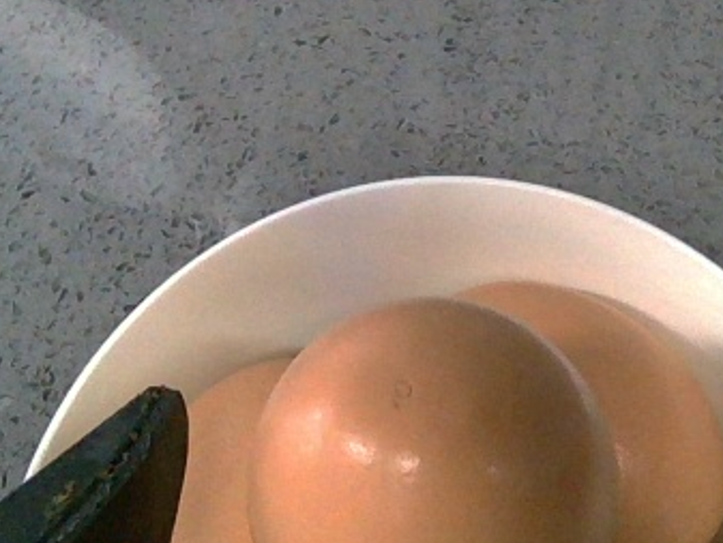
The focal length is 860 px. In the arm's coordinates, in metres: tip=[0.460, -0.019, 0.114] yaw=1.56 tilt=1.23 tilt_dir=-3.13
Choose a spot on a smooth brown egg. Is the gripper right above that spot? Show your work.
Smooth brown egg: at (432, 488)
Where the gripper would land: (513, 412)
Error right in the picture ≈ -0.009 m
Error up in the picture ≈ -0.014 m
Picture right, in the arm's axes = (cos(yaw), sin(yaw)) = (cos(1.56), sin(1.56)) = (0.011, 1.000)
Picture up, in the arm's axes = (-sin(yaw), cos(yaw)) = (-1.000, 0.011)
Move = error right × picture right + error up × picture up = -0.009 × (0.011, 1.000) + (-0.014) × (-1.000, 0.011) = (0.014, -0.009) m
Target = tip + move = (0.460, -0.019) + (0.014, -0.009) = (0.474, -0.028) m
Distance to move = √(0.014² + (-0.009)²) = 0.017 m
Lined up (within 0.02 m)? 0.017 < 0.02, so yes
